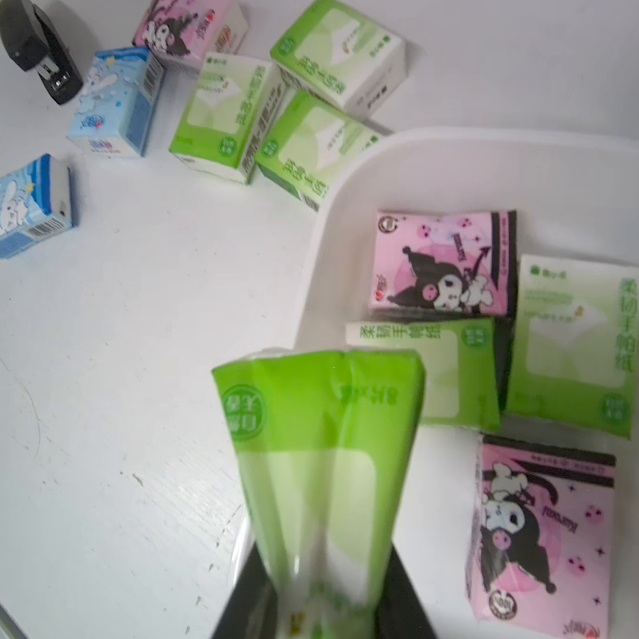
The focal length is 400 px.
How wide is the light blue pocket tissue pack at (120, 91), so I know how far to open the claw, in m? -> 0.054 meters or so.
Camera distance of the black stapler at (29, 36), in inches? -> It's 12.2 inches away.
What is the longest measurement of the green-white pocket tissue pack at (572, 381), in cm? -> around 7.1 centimeters
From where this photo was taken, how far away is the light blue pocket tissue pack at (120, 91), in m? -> About 0.292 meters from the camera.
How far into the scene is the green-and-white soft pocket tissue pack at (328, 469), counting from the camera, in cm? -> About 7.8 centimeters from the camera.
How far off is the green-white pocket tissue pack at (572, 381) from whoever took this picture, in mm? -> The green-white pocket tissue pack at (572, 381) sits about 178 millimeters away.
